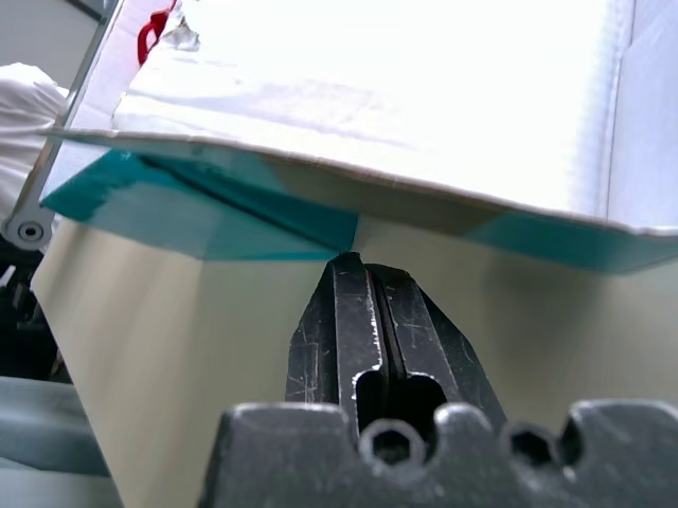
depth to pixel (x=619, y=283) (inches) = 3.5
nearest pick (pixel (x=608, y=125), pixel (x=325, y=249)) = pixel (x=608, y=125)
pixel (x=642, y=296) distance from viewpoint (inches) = 3.4
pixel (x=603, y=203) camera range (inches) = 4.3
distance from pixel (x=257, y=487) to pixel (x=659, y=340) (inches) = 3.2
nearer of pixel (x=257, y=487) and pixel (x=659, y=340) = pixel (x=257, y=487)
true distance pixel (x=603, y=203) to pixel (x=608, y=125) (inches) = 0.9
